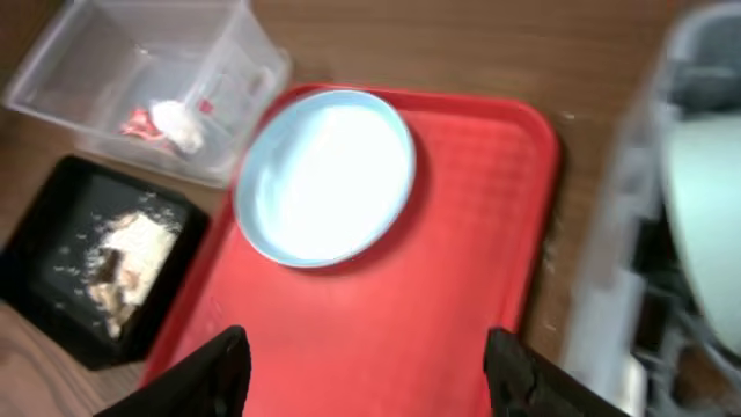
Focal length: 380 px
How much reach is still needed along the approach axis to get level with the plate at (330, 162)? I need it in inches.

Still 11.6 inches.

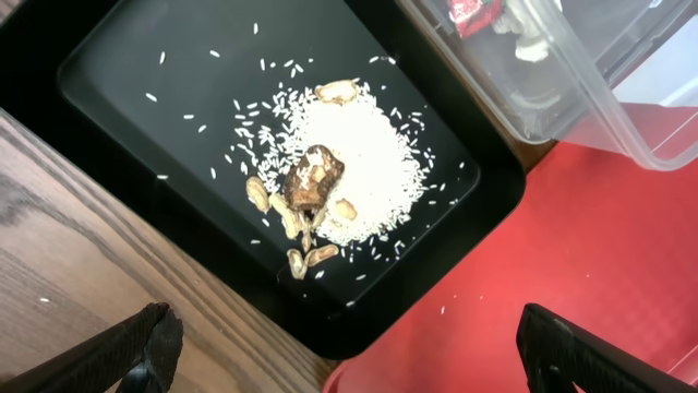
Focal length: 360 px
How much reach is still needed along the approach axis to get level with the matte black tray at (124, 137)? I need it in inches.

Still 5.7 inches.

